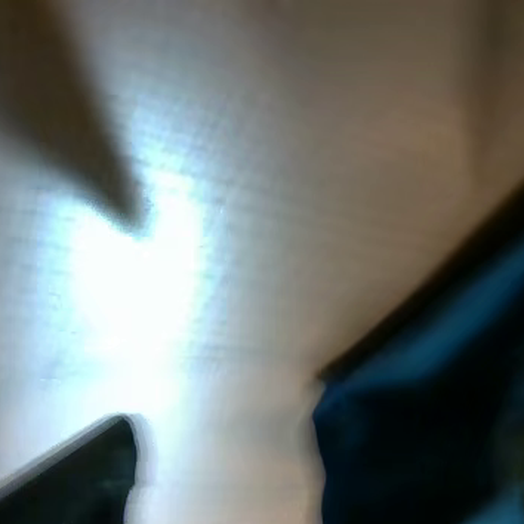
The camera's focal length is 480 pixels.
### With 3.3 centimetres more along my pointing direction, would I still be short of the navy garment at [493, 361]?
yes

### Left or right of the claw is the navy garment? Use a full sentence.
To grasp the navy garment, the jaws have to slide right.

